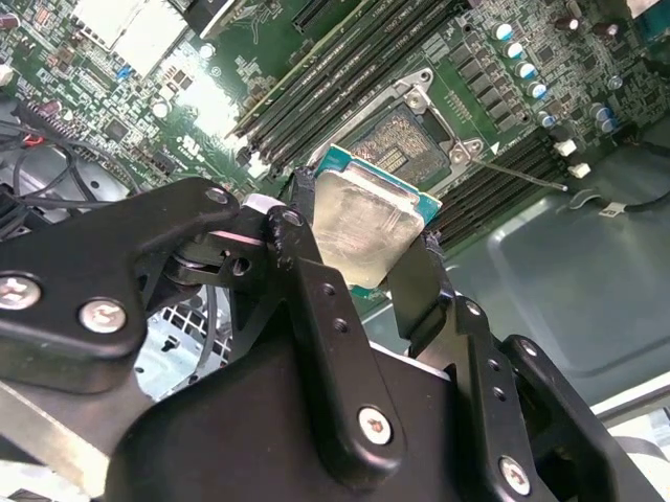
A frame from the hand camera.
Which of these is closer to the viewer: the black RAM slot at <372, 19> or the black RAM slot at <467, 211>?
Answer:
The black RAM slot at <372, 19>.
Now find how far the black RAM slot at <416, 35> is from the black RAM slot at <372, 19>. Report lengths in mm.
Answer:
About 26 millimeters.
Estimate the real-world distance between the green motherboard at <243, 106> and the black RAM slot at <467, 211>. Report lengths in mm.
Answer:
About 163 millimeters.
